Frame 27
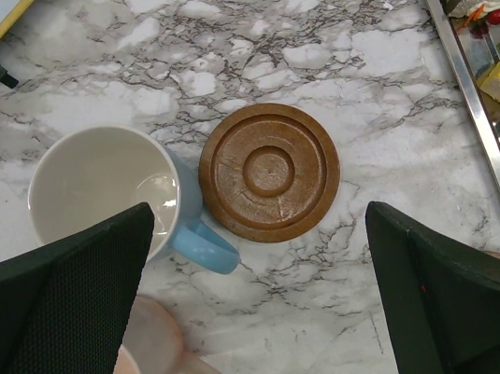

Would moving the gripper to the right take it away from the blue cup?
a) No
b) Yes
b
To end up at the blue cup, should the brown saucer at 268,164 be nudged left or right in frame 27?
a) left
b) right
a
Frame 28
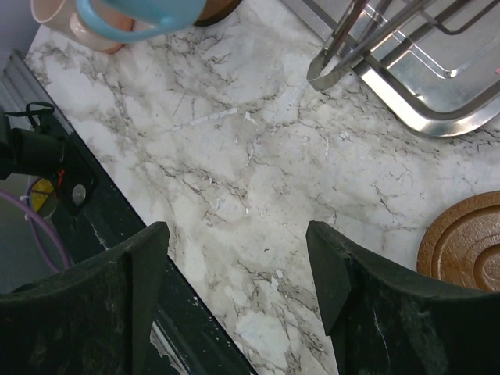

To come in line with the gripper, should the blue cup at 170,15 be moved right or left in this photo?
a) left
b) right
b
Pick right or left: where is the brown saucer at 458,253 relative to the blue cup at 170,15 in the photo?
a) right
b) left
a
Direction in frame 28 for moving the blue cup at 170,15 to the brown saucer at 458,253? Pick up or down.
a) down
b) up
a
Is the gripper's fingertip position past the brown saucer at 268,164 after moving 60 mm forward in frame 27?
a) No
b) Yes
a
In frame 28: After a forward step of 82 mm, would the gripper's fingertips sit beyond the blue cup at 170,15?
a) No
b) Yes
a
